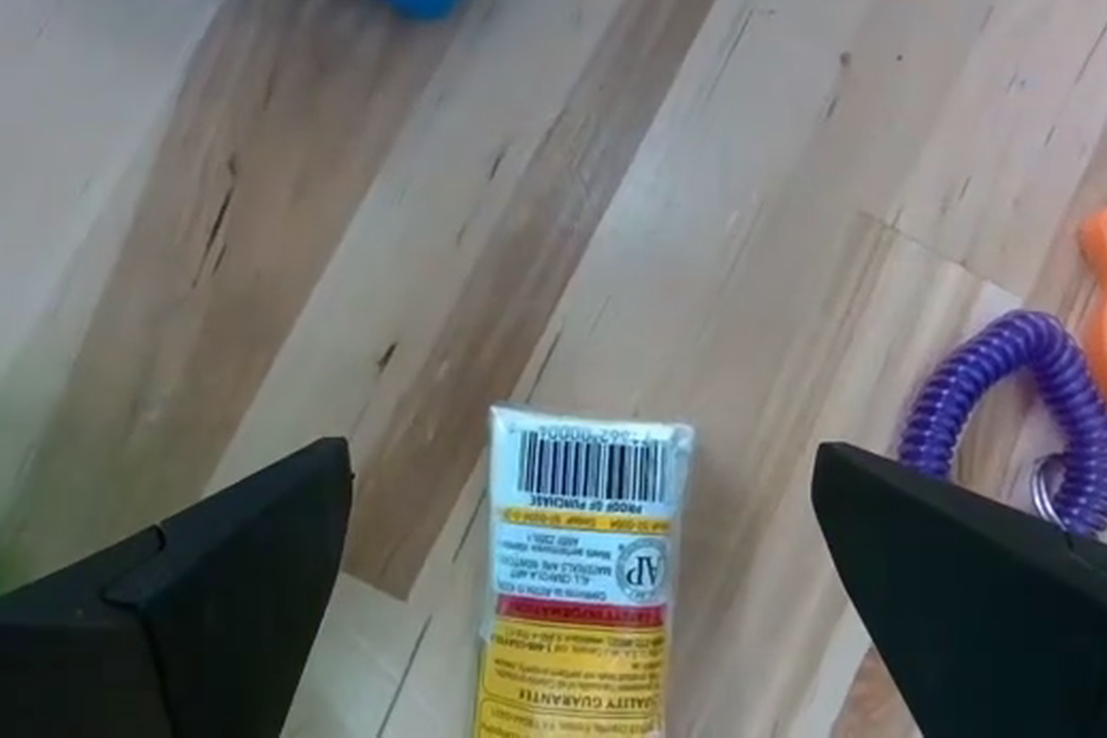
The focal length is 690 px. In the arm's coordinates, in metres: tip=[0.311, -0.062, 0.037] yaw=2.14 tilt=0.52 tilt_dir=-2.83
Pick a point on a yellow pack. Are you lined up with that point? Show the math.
Yellow pack: at (585, 474)
Spot straight below the gripper: (567, 478)
Gap right in the picture ~ 0.003 m
Gap up in the picture ~ 0.001 m
Picture right, in the arm's axes = (cos(yaw), sin(yaw)) = (cos(2.14), sin(2.14)) = (-0.539, 0.842)
Picture up, in the arm's axes = (-sin(yaw), cos(yaw)) = (-0.842, -0.539)
Move = gap right * picture right + gap up * picture up = 0.003 * (-0.539, 0.842) + 0.001 * (-0.842, -0.539) = (-0.002, 0.002) m
Goal = tip + move = (0.311, -0.062) + (-0.002, 0.002) = (0.309, -0.060) m
Length of the move = sqrt((-0.002)**2 + 0.002**2) = 0.003 m
Lined up (within 0.02 m)? 0.003 < 0.02, so yes
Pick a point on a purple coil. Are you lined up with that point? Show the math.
Purple coil: at (1027, 340)
Spot straight below the gripper: (567, 478)
Gap right in the picture ~ 0.094 m
Gap up in the picture ~ 0.026 m
Picture right, in the arm's axes = (cos(yaw), sin(yaw)) = (cos(2.14), sin(2.14)) = (-0.539, 0.842)
Picture up, in the arm's axes = (-sin(yaw), cos(yaw)) = (-0.842, -0.539)
Move = gap right * picture right + gap up * picture up = 0.094 * (-0.539, 0.842) + 0.026 * (-0.842, -0.539) = (-0.073, 0.065) m
Goal = tip + move = (0.311, -0.062) + (-0.073, 0.065) = (0.238, 0.003) m
Length of the move = sqrt((-0.073)**2 + 0.065**2) = 0.098 m
Lined up (within 0.02 m)? 0.098 >= 0.02, so no
